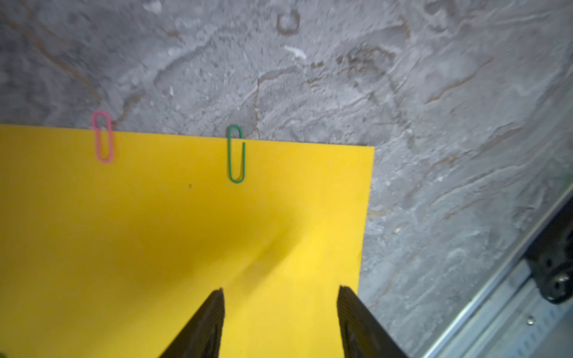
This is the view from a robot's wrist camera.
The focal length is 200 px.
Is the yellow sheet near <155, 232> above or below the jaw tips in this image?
above

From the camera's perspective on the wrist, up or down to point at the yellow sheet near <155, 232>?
up

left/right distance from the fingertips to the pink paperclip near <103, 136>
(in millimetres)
79 left

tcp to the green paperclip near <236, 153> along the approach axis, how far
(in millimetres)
38

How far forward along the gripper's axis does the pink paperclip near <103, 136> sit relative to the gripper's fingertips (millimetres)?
26

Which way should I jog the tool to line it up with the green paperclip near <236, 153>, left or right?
left

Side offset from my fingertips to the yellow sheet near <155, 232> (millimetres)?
64 left

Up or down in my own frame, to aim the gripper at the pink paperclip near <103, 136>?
up

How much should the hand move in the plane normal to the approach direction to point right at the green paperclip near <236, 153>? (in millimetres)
23 left, 53 up

